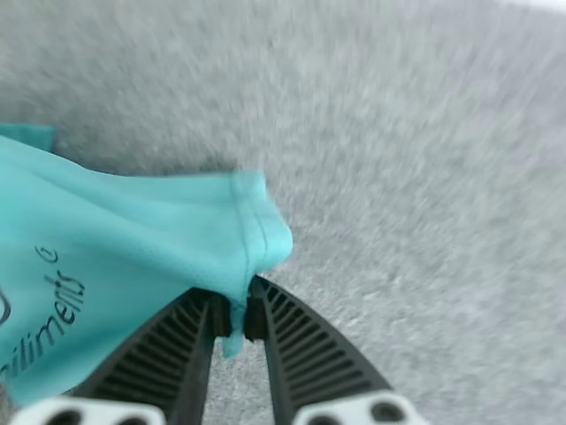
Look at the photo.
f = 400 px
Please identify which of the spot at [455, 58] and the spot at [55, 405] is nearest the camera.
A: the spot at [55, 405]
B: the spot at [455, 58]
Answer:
A
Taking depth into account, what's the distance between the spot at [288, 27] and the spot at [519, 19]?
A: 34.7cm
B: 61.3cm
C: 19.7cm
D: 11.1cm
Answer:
C
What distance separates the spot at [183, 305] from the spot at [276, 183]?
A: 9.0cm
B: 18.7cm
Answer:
B
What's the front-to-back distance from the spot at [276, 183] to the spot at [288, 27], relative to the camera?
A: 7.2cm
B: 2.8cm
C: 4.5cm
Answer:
C
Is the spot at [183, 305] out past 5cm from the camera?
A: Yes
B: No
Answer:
A
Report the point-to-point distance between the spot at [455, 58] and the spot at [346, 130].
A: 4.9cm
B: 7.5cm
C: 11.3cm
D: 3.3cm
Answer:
C
